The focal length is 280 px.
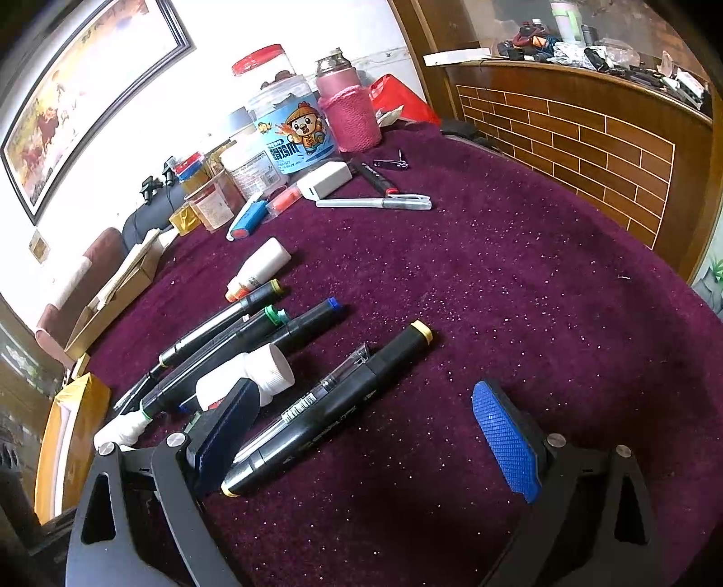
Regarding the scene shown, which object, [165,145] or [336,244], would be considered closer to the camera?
[336,244]

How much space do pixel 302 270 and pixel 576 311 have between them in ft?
0.70

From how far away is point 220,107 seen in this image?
114.7 centimetres

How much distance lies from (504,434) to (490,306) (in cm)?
8.9

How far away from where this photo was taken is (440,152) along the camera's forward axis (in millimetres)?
267

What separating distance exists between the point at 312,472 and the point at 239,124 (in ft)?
1.85

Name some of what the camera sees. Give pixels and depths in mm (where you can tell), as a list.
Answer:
- wooden counter (565,136): 524 mm
- yellow-capped marker (330,411): 131 mm
- small white bottle (255,375)
- grey pen (375,203): 263 mm

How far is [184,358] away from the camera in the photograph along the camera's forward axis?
21.6cm

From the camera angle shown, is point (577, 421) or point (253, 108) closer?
point (577, 421)

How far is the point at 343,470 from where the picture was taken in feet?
0.39

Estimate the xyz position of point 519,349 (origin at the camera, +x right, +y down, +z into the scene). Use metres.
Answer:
(0.082, 0.023, 0.129)

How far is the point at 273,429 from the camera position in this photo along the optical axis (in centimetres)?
13.8

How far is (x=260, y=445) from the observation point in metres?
0.13

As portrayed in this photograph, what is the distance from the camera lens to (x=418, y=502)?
0.324 feet

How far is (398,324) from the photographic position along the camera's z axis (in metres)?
0.17

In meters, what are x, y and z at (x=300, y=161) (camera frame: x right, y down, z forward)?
(-0.092, -0.210, 0.362)

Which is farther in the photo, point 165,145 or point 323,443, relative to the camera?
point 165,145

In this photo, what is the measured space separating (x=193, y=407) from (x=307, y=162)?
34.7cm
